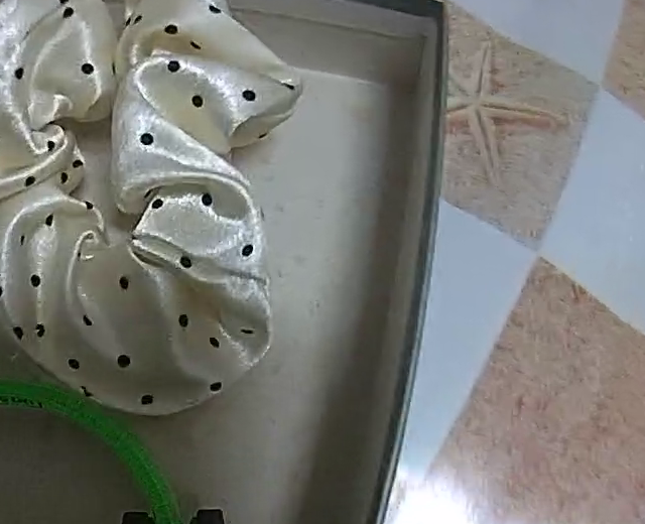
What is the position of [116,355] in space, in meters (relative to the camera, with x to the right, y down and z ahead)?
(-0.040, 0.018, 0.116)

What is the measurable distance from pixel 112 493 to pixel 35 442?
0.022m

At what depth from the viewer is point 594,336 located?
151 mm

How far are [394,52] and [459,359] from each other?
0.253 feet

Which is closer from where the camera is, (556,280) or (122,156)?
(122,156)

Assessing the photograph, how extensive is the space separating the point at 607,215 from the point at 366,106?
0.073 m

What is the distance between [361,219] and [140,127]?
2.32 inches

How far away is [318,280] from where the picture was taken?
14.5 cm

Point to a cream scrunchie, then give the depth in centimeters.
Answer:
(123, 193), 11.5 centimeters

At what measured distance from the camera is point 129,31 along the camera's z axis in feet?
0.394

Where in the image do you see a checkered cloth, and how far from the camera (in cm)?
(566, 335), 15.0 cm

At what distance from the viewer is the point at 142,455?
0.118m

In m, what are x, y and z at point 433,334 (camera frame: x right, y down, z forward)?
(0.027, 0.016, 0.148)

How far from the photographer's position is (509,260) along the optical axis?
15.6 cm

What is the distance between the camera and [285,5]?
14.4cm

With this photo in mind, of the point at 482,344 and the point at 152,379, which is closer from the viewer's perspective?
the point at 152,379

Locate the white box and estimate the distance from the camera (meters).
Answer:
(345, 173), 0.155 meters

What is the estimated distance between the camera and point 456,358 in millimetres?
146

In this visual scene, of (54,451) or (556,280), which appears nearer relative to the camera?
(54,451)

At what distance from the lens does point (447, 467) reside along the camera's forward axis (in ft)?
0.451
